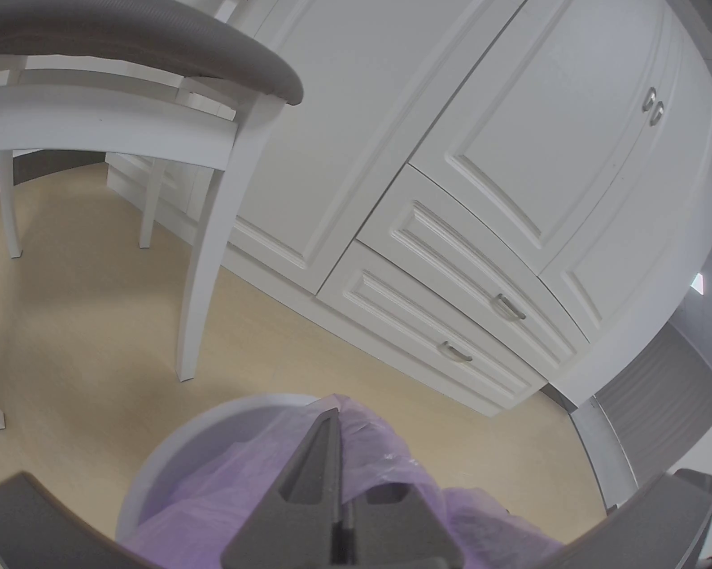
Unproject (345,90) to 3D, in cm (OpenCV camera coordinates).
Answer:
(-1.4, -35.8, 35.5)

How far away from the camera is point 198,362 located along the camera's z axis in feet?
1.143

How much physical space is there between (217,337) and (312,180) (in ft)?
1.214

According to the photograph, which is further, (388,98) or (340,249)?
(340,249)

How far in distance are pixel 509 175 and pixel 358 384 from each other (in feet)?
1.849

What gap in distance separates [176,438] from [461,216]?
51.7 centimetres

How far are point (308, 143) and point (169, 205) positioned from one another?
0.415 metres

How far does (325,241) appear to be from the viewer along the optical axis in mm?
498

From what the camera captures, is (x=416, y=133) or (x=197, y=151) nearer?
(x=197, y=151)

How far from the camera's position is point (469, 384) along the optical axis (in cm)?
65.3

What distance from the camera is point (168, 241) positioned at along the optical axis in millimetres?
504

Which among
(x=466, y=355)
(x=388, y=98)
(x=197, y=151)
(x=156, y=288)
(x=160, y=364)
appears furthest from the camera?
(x=466, y=355)

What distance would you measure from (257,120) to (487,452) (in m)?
0.941

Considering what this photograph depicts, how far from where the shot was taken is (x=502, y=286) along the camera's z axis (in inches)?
19.33

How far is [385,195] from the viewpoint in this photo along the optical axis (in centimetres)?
43.8

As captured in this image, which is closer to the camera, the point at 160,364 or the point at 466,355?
the point at 160,364

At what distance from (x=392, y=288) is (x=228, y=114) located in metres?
0.530

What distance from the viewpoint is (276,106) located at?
14.5 centimetres

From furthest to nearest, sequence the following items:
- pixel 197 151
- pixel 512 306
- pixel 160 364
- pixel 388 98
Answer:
pixel 512 306
pixel 388 98
pixel 160 364
pixel 197 151

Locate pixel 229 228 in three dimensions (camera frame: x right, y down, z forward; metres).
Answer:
(-0.117, -0.054, 0.197)

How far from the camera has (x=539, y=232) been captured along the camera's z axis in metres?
0.430

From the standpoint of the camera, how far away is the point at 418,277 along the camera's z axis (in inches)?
20.02

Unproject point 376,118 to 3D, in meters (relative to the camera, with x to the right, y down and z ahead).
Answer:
(0.041, -0.305, 0.375)
